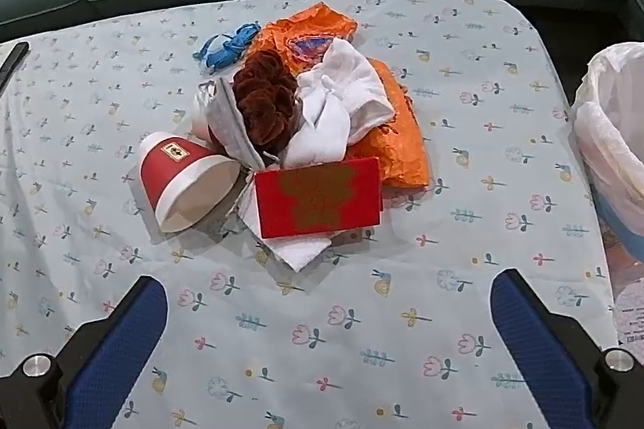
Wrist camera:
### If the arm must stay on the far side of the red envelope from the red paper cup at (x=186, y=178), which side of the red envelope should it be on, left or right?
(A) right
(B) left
(A)

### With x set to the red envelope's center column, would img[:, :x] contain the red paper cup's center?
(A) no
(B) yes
(B)

